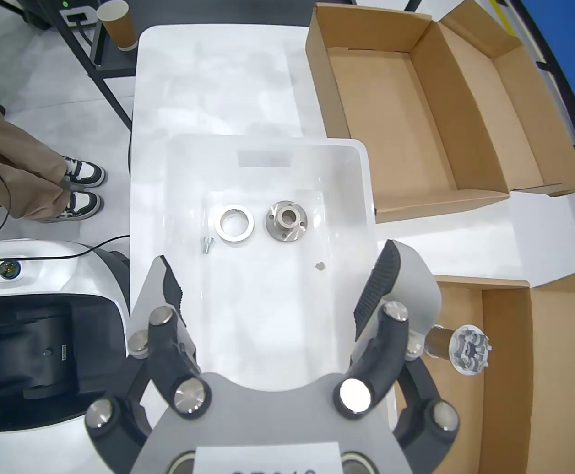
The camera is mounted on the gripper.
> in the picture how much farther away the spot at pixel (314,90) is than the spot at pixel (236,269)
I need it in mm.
Approximately 66 mm
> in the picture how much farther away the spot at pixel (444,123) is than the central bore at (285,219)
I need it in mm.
Approximately 67 mm
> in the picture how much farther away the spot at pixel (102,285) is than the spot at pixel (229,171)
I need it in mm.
Approximately 207 mm
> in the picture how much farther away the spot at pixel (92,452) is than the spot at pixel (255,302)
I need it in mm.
Approximately 123 mm
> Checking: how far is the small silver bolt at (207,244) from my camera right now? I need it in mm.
Approximately 285 mm
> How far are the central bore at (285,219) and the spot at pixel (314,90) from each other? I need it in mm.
Approximately 229 mm
